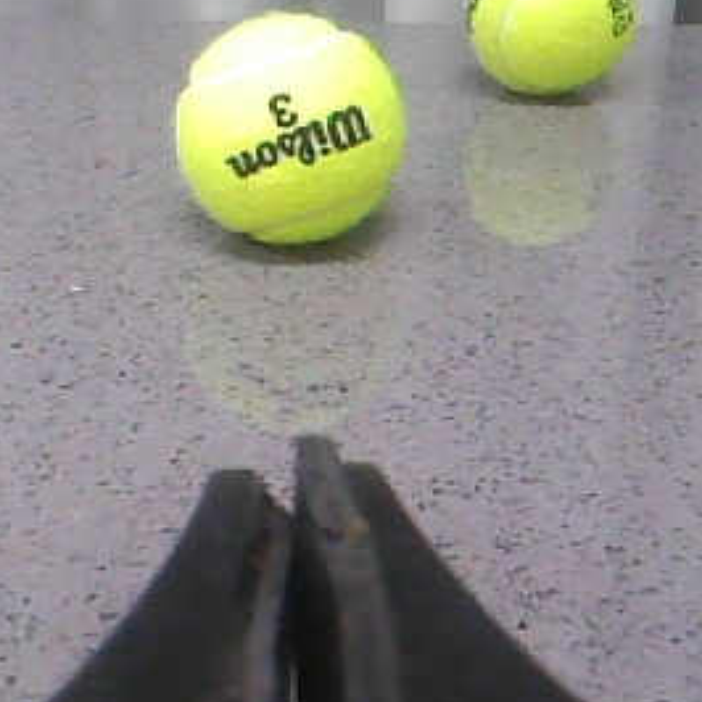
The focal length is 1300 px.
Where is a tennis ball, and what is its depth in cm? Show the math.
Position in the image: (286, 127)
Endpoints: (290, 11), (290, 244)
Apparent size = 244 - 11 = 233 px
Physical size ~ 6.5 cm
Depth = focal length * physical size / apparent size = 1300 * 6.5 / 233 = 36.3 cm
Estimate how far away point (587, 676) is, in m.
0.218
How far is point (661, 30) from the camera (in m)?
0.615
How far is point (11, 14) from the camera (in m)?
0.632
